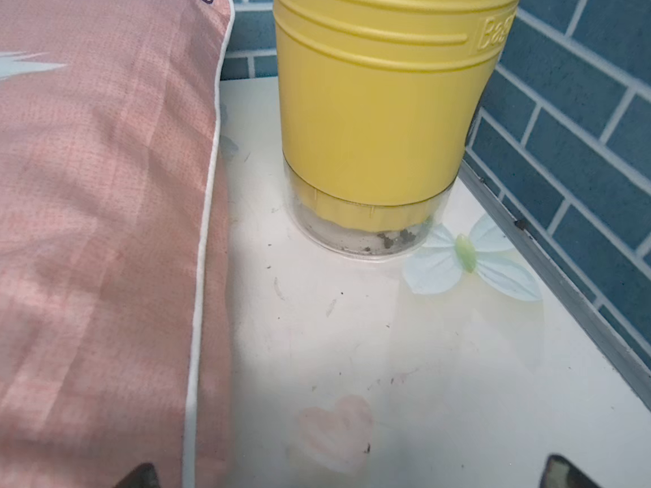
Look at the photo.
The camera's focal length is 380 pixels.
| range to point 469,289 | 0.239 m |
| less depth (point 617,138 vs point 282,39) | point 282,39 |
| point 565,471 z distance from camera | 0.082 m |
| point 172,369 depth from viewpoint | 0.131 m |
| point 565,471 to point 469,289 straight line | 0.163 m |
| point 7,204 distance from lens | 0.132 m |
